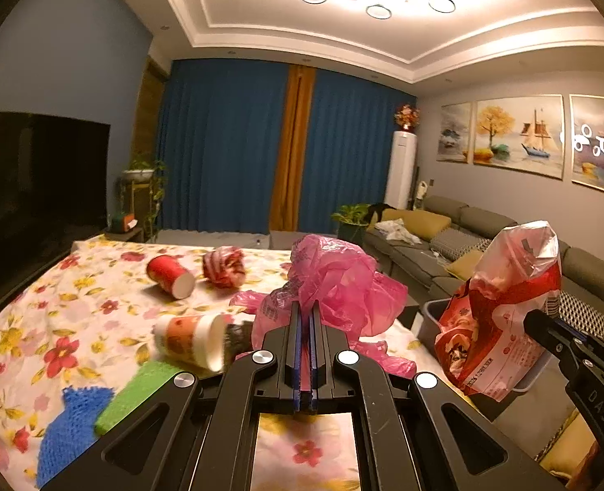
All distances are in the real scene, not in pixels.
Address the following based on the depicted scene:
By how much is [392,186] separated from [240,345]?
3452 millimetres

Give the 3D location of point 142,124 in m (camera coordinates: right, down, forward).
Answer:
(-1.835, -1.395, 2.218)

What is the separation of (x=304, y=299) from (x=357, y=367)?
4.5 centimetres

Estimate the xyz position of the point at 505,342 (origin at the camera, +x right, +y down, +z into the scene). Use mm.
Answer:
(150, 71, 130)

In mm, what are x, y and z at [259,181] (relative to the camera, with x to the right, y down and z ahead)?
(-547, -835, 3166)

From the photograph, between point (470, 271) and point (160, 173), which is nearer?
point (470, 271)

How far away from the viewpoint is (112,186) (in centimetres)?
176.4

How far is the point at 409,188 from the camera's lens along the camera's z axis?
10.659 ft

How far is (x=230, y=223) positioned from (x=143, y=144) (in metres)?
1.561

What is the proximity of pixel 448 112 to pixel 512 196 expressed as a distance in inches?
58.87

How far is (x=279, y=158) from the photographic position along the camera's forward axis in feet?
10.254

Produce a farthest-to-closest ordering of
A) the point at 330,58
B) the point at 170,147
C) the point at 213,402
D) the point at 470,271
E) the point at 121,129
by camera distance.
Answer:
the point at 170,147, the point at 330,58, the point at 121,129, the point at 470,271, the point at 213,402

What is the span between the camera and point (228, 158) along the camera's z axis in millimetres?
3002

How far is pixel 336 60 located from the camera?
8.166 ft

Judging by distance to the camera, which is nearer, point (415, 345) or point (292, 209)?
point (415, 345)

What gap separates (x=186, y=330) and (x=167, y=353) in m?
0.047

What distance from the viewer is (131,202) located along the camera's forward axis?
6.064ft

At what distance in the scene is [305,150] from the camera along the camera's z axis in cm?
314.6

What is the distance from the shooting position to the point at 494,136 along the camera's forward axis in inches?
73.08

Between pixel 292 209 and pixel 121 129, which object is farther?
pixel 292 209

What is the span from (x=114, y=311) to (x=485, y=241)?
2.389 m

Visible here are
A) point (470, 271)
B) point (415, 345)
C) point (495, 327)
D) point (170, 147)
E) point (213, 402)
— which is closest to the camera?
point (213, 402)

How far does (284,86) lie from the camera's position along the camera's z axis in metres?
2.847
